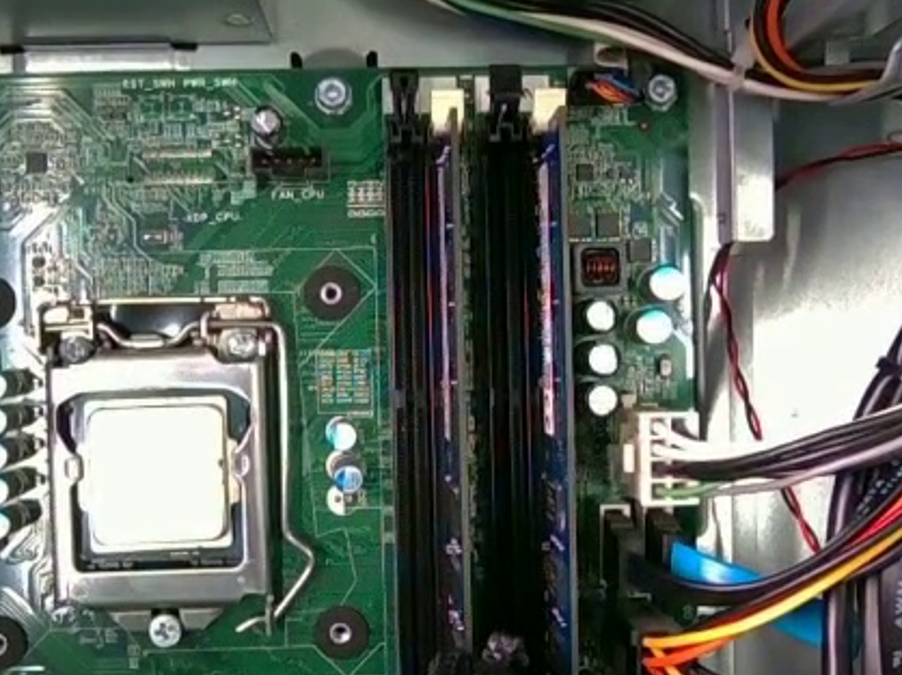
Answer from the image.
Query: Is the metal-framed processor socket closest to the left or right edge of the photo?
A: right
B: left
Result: B
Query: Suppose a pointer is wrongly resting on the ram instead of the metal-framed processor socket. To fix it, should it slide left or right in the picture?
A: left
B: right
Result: A
